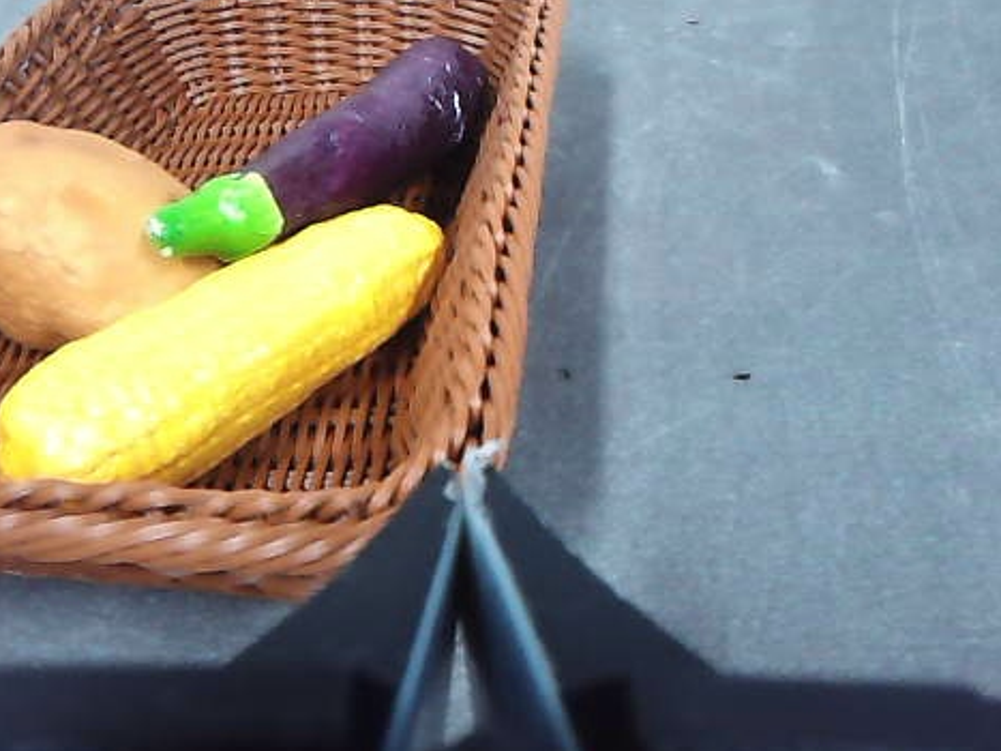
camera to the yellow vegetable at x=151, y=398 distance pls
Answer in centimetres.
That's 21.9 centimetres.
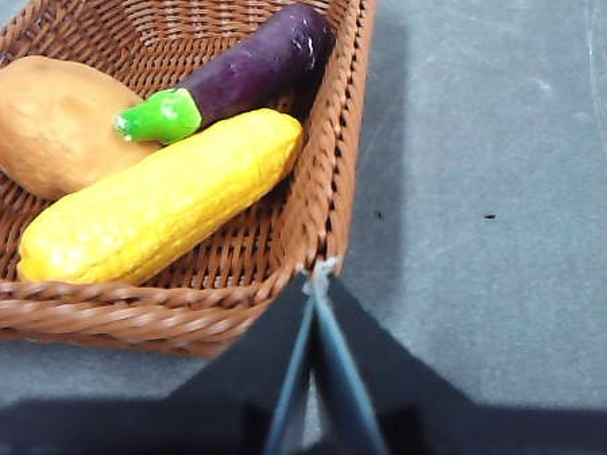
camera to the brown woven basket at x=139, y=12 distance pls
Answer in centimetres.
That's 39.9 centimetres.
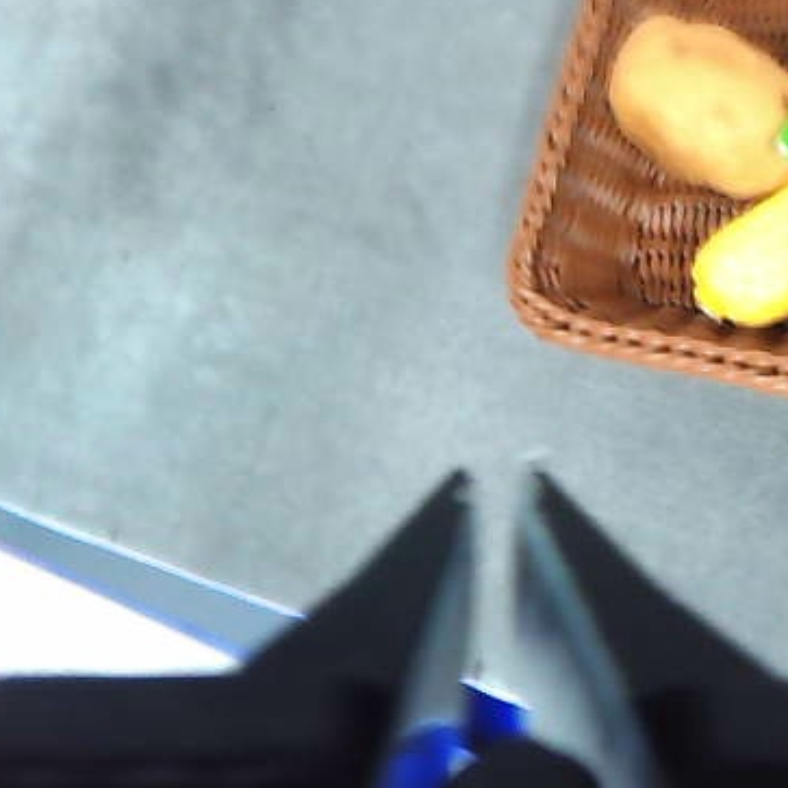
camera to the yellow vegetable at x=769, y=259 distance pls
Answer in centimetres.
That's 36.2 centimetres.
